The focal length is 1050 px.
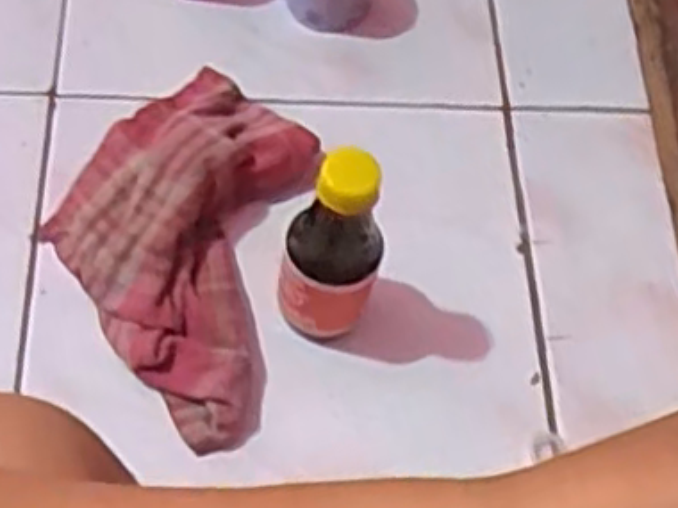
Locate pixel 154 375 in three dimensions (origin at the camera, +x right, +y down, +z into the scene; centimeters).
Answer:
(-10.4, 6.8, 58.0)

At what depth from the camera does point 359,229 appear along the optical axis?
1.734 feet

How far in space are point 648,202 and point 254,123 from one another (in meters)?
0.250

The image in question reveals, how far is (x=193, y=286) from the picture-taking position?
0.600 meters

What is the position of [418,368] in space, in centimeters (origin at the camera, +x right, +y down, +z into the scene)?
(4.4, 6.5, 61.2)

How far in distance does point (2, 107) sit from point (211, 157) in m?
0.173

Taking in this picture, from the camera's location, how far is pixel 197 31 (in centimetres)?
74.7

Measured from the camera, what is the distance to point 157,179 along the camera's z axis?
23.88 inches

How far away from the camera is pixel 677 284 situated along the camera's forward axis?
0.655 metres

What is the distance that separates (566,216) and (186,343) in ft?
0.845

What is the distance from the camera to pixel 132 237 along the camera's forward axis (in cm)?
60.3

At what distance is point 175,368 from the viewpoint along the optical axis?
0.577 m

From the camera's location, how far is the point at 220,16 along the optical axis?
747mm

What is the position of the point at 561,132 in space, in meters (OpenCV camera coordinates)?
(0.142, -0.079, 0.710)

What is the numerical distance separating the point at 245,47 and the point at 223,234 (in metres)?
0.174

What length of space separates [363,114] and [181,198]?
16.1 centimetres

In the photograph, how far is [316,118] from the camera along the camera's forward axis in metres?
0.698

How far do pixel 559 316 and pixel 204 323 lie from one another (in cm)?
21.0
